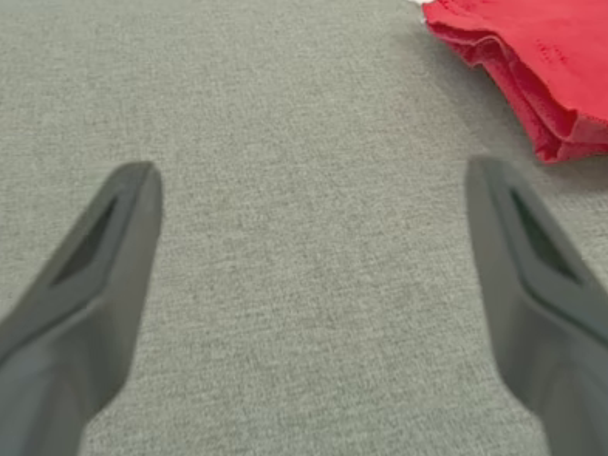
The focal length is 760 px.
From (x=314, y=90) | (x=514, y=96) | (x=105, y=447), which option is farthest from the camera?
(x=314, y=90)

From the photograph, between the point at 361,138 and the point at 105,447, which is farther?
the point at 361,138

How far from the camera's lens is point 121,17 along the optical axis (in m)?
0.417

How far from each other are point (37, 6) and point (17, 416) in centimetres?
41.2

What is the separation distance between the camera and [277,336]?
0.246 meters

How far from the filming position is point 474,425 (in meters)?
0.228

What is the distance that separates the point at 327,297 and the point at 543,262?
0.171m

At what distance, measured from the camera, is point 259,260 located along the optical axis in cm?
26.8

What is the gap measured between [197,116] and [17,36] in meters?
0.137

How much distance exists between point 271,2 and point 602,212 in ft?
0.760

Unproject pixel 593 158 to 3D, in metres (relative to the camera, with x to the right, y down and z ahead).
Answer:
(0.118, -0.029, 0.314)

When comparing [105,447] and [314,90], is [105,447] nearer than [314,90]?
Yes

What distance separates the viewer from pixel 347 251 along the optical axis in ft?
0.893

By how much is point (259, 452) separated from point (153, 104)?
0.175 metres

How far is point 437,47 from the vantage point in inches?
15.22

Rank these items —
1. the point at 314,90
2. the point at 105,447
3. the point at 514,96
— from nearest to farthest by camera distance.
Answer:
1. the point at 105,447
2. the point at 514,96
3. the point at 314,90

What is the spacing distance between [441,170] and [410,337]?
0.086 metres

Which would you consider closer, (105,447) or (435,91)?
(105,447)

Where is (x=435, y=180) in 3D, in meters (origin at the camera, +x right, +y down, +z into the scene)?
(0.051, -0.019, 0.302)

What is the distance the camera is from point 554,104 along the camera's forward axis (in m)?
0.288

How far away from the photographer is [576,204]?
0.294m

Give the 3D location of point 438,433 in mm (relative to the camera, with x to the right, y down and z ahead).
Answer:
(37, 57, 225)

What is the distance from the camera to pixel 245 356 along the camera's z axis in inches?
9.43
